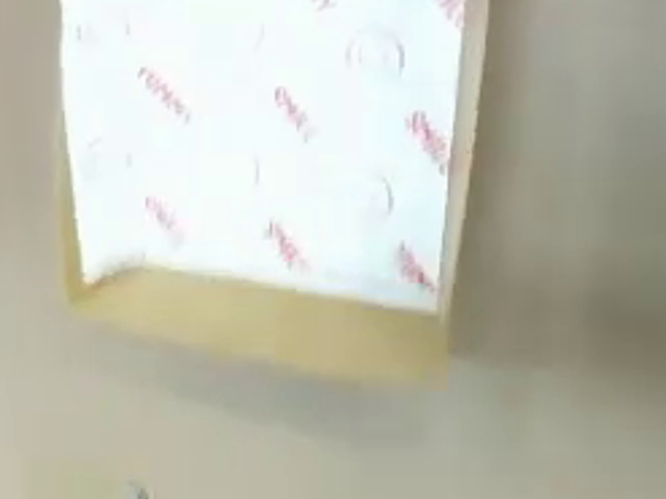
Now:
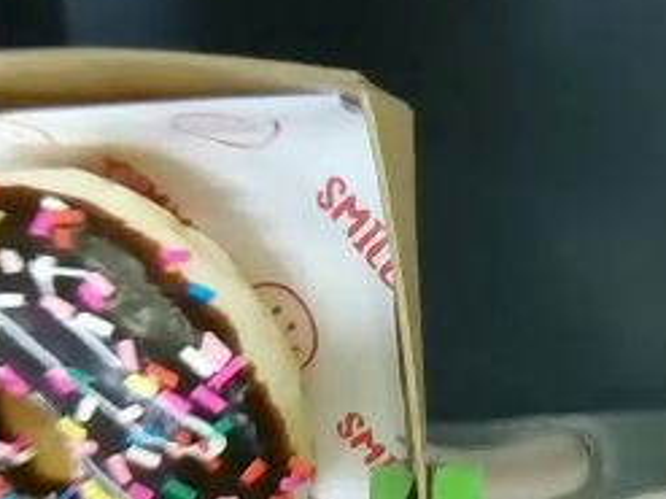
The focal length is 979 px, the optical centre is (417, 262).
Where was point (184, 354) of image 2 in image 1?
out of view
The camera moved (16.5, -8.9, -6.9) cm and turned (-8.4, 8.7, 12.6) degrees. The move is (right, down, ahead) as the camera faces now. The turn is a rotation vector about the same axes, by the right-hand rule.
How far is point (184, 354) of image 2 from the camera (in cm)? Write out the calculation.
Match in image 1: out of view, so can't triangulate
Depth ≈ 14.4 cm
